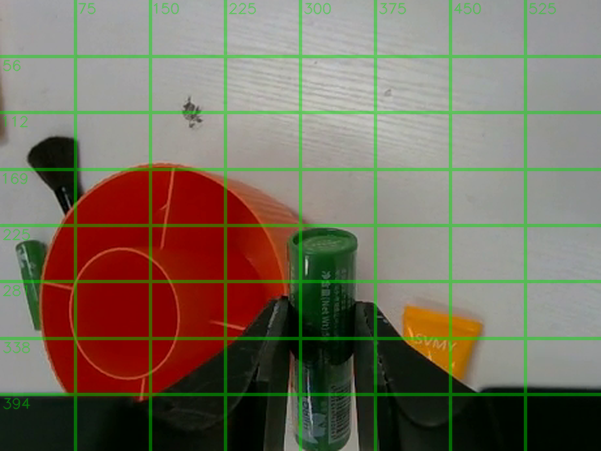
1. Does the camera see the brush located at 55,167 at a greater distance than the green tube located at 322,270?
Yes
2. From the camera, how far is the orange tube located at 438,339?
Approximately 29.4 centimetres
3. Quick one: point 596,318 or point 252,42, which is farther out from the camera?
Point 252,42
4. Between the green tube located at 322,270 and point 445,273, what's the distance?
Approximately 19.7 centimetres
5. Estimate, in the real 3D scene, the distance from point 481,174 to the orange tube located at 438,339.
Approximately 10.1 centimetres
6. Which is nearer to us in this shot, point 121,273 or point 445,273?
Point 121,273
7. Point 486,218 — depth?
Approximately 30.1 centimetres
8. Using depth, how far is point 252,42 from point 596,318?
Approximately 27.7 centimetres
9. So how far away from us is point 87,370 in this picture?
Approximately 29.4 centimetres
